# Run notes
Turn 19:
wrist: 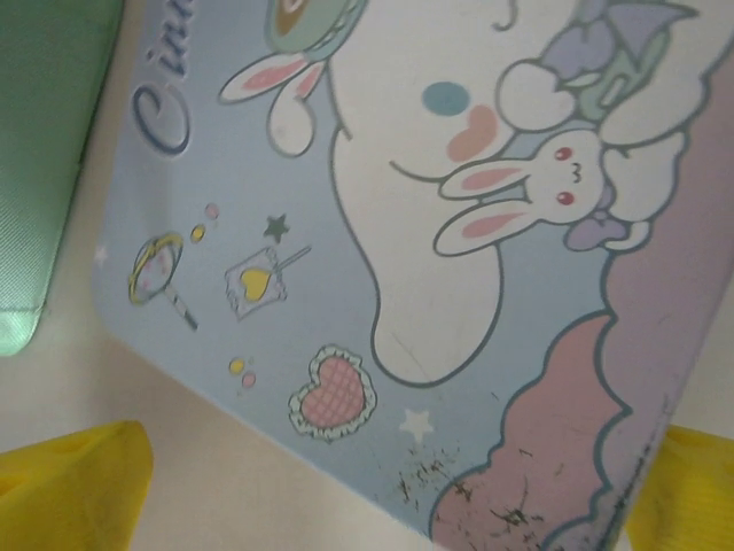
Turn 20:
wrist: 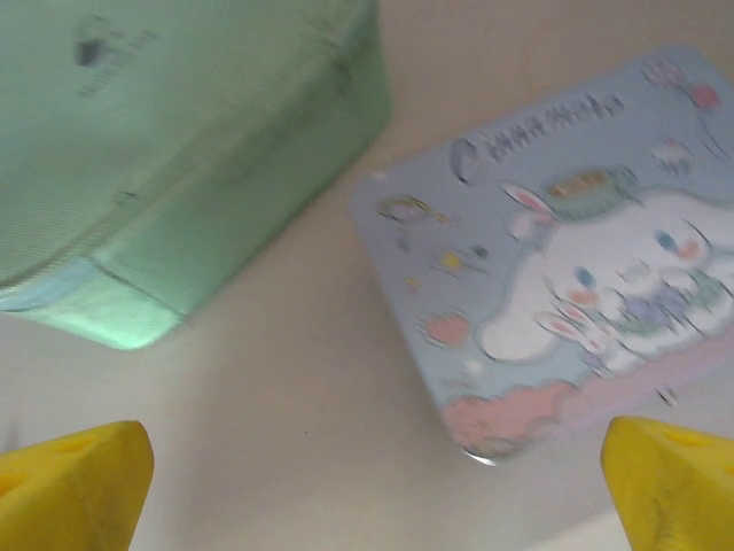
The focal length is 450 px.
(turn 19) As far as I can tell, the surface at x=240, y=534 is 19.7 centimeters from the camera.
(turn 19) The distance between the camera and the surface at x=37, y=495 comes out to 6.5 centimeters.
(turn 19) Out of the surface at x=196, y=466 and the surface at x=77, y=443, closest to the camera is the surface at x=77, y=443.
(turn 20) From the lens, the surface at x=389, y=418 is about 23.5 centimeters away.
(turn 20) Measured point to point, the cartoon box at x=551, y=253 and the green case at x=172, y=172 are 16.7 centimeters apart.
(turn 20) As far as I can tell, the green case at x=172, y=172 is 20.4 centimeters from the camera.
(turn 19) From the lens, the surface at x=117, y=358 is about 23.4 centimeters away.
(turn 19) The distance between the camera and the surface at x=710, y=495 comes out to 6.6 centimeters.
